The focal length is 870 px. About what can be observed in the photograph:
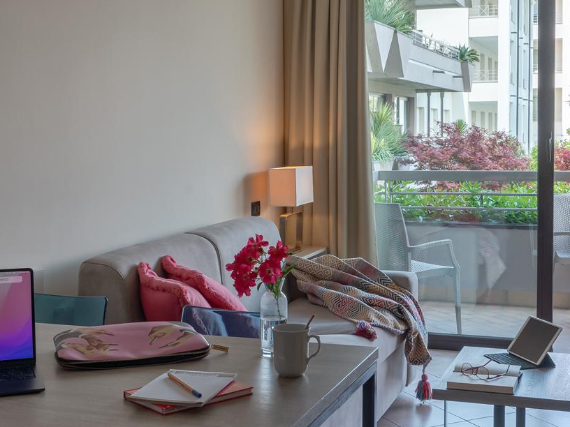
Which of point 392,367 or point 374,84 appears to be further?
point 374,84

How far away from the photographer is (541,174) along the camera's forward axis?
5.18 m

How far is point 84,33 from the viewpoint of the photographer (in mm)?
3376

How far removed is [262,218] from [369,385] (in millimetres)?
2785

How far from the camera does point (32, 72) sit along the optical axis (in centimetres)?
307

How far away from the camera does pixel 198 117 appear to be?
4.36 metres

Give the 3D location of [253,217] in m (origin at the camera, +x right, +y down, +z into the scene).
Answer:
(-0.18, 0.02, 4.77)

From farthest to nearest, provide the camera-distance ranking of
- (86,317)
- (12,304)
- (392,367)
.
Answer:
(392,367) → (86,317) → (12,304)

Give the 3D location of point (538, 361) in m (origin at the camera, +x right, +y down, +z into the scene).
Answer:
(0.93, 0.54, 3.23)

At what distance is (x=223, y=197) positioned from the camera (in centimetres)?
464

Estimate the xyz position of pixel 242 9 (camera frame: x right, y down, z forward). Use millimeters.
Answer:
(-239, -1153, 4850)

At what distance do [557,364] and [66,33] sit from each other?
2238mm

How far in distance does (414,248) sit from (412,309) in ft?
4.31

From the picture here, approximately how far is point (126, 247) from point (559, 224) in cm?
346

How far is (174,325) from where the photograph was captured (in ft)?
7.08

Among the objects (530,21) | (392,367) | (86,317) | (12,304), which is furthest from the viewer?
(530,21)

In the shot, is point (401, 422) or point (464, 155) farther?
point (464, 155)

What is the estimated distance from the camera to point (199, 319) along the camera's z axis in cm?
276

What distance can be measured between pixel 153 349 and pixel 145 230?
1.90 meters

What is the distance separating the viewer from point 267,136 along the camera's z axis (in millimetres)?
5269

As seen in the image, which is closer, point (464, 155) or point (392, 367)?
point (392, 367)

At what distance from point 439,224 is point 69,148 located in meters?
2.81

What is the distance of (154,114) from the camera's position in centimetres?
392
